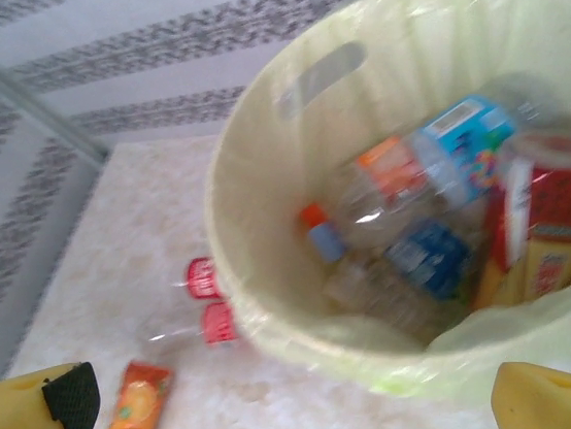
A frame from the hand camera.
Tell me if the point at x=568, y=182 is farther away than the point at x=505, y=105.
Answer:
No.
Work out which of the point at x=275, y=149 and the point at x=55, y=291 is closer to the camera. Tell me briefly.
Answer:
The point at x=275, y=149 is closest.
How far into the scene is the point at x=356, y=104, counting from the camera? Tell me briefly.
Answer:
The depth is 14.5 inches.
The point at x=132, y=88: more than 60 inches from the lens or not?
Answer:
No.
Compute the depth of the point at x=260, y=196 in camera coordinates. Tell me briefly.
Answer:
The camera is 12.7 inches from the point at x=260, y=196.
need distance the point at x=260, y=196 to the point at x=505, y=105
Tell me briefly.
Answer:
Somewhere around 7.6 inches.
